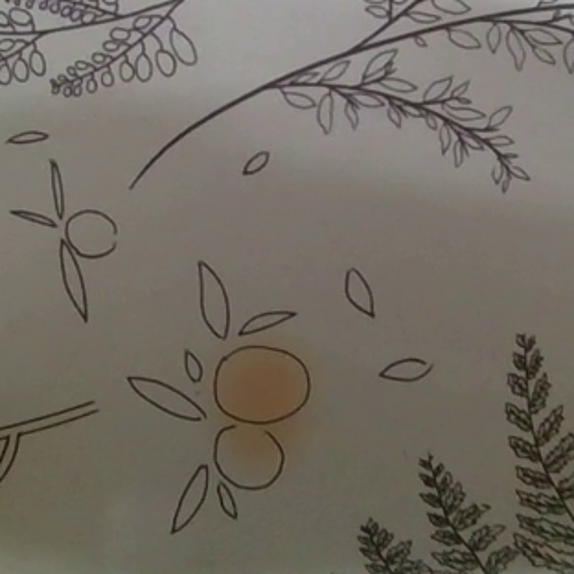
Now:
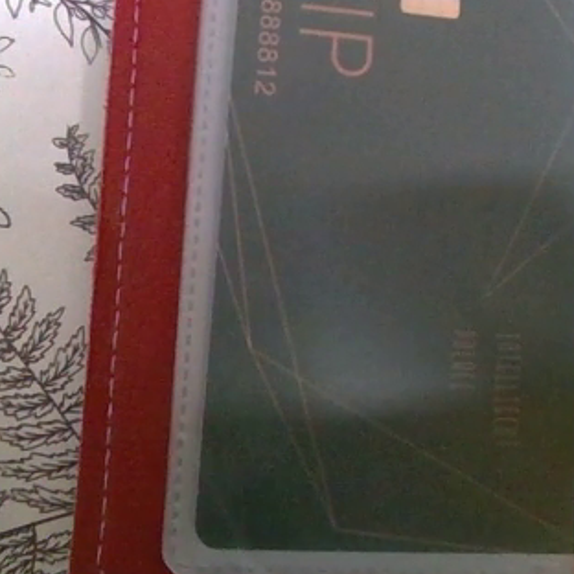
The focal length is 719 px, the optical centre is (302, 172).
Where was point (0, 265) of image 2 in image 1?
out of view
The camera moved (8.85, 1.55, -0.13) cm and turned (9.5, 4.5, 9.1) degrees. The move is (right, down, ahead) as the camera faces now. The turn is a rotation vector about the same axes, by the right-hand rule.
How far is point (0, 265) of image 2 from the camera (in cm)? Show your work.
Same point in image 1: out of view, so can't triangulate
Estimated depth ≈ 9.9 cm
